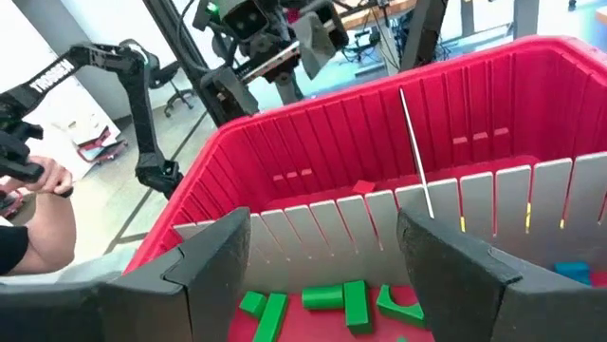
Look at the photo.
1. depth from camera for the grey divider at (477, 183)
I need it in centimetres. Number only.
28.3
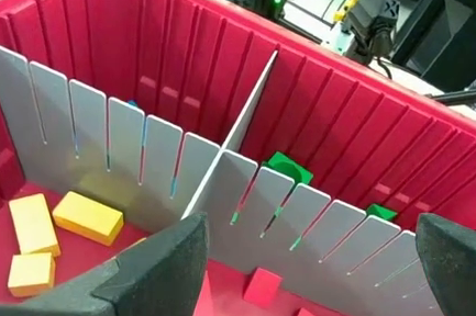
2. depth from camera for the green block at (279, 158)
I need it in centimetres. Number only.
48.9
